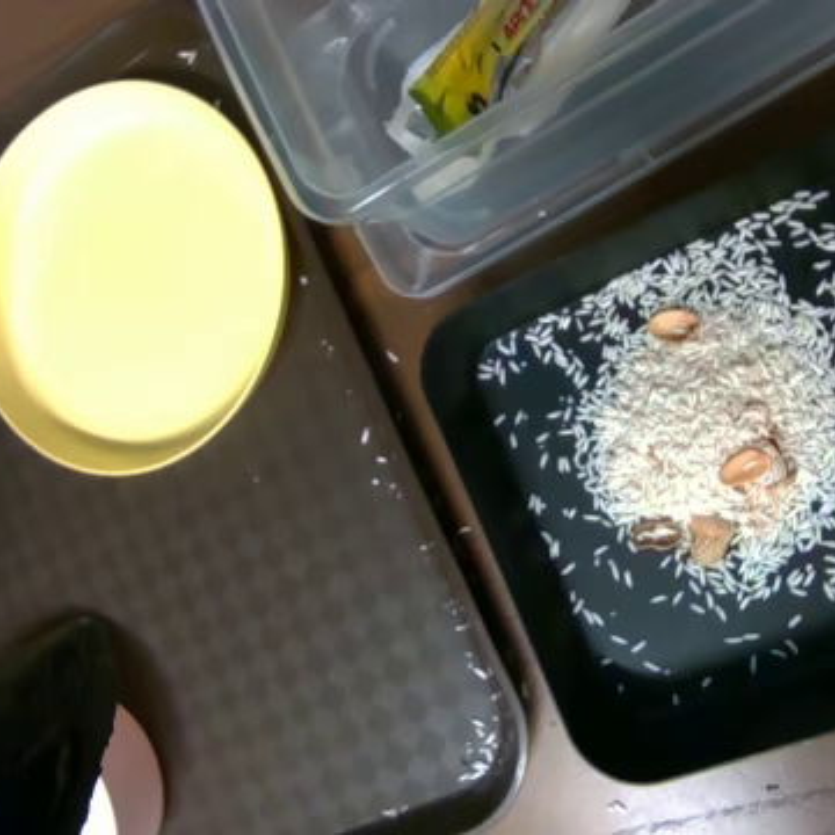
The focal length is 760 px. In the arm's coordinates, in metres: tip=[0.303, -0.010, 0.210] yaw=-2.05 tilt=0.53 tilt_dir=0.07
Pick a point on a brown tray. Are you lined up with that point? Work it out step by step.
Brown tray: at (321, 694)
Spot straight below the gripper: (634, 510)
Offset right in the picture ≈ -0.140 m
Offset up in the picture ≈ -0.090 m
Picture right, in the arm's axes = (cos(yaw), sin(yaw)) = (cos(-2.05), sin(-2.05)) = (-0.461, -0.887)
Picture up, in the arm's axes = (-sin(yaw), cos(yaw)) = (0.887, -0.461)
Move = offset right * picture right + offset up * picture up = -0.140 * (-0.461, -0.887) + (-0.090) * (0.887, -0.461) = (-0.015, 0.166) m
Target = tip + move = (0.303, -0.010) + (-0.015, 0.166) = (0.288, 0.156) m
Length of the move = sqrt((-0.015)^2 + 0.166^2) = 0.167 m
Lined up (within 0.02 m)? 0.167 >= 0.02, so no
